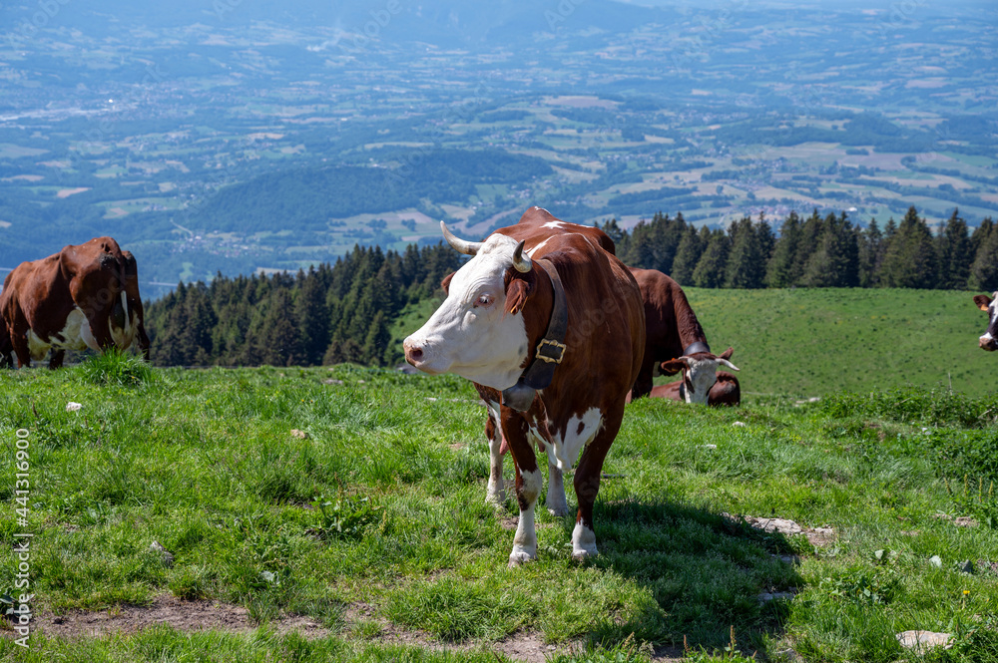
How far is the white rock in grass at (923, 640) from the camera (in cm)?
475.4
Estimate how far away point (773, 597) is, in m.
5.711
